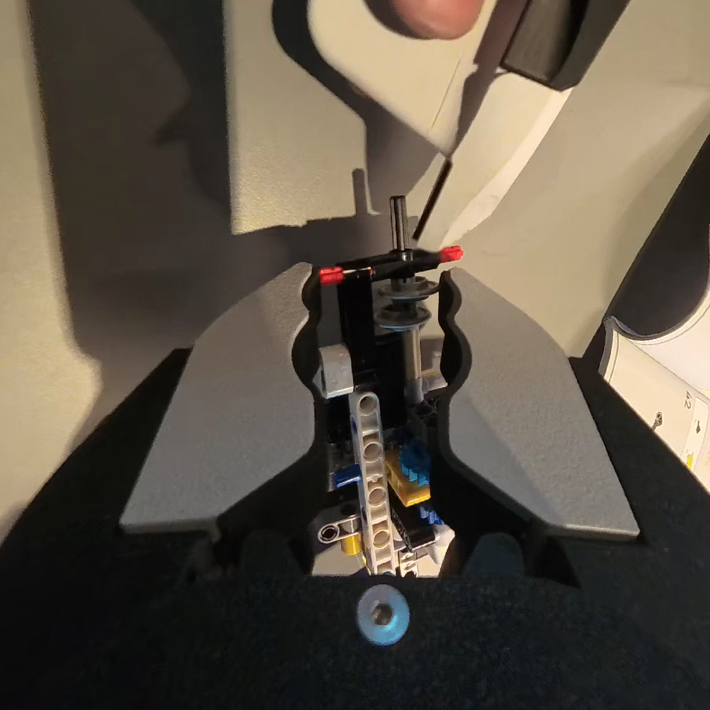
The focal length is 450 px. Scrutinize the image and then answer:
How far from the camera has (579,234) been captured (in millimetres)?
194

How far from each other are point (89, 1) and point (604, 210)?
20.4 centimetres

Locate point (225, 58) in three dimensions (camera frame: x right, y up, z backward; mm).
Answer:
(-38, 89, -127)

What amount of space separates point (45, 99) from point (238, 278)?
0.069 metres

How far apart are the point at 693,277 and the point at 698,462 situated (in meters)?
0.106

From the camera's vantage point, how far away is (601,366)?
210mm

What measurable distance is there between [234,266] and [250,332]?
0.058 metres

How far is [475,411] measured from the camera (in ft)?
0.266

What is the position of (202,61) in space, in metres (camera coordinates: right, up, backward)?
(-0.045, 0.087, -0.125)

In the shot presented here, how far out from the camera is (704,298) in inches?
7.09

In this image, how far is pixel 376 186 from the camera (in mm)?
156

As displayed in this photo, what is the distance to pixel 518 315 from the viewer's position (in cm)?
10.4

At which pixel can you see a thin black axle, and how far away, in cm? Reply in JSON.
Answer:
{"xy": [396, 222], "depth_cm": 12.4}

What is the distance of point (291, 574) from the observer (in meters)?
0.061

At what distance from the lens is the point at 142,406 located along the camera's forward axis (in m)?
0.084
